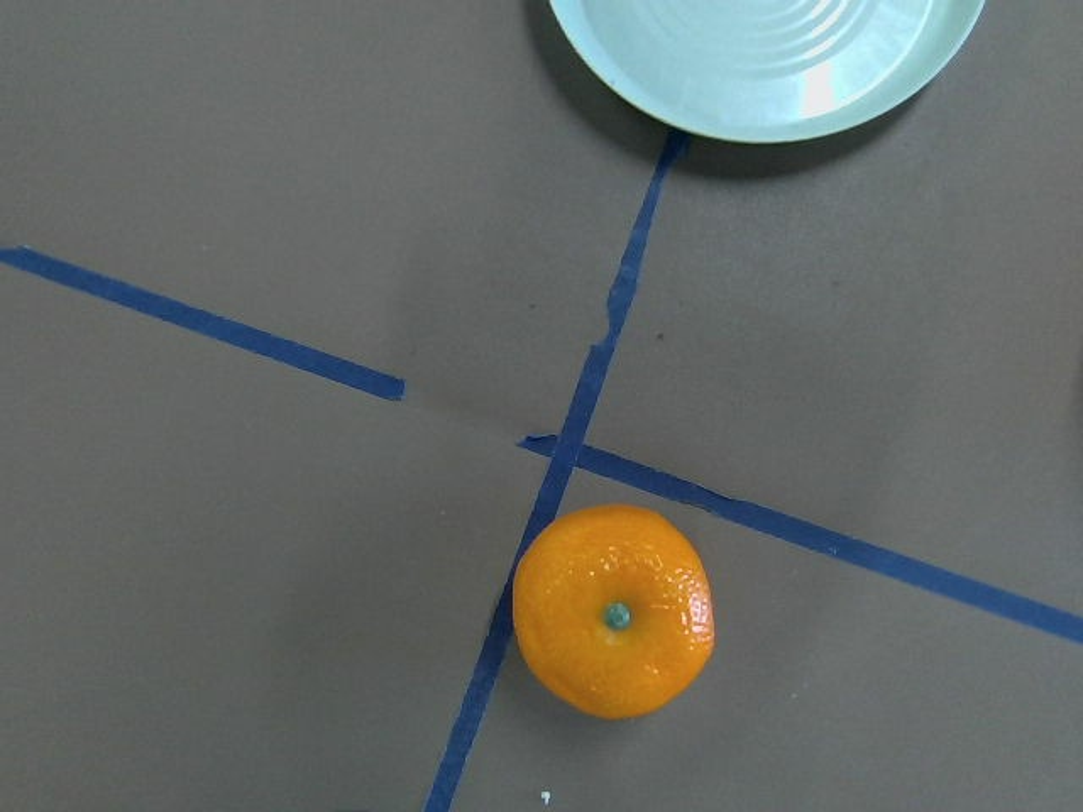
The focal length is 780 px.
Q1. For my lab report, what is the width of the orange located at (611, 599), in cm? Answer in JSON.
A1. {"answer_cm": 6.6}

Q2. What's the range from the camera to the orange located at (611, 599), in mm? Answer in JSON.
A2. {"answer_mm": 256}

